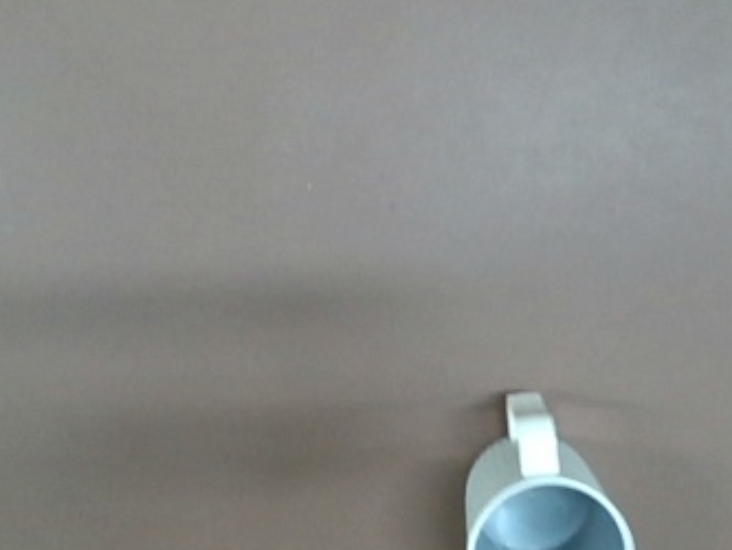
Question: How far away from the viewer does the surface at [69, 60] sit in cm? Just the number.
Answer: 50.0

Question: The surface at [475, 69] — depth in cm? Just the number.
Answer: 48.0

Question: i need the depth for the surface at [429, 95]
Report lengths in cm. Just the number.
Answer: 48.4

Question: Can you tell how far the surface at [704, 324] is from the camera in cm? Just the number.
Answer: 48.3

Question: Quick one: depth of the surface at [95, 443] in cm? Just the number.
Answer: 52.1

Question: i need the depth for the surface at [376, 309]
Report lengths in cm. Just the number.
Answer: 49.9

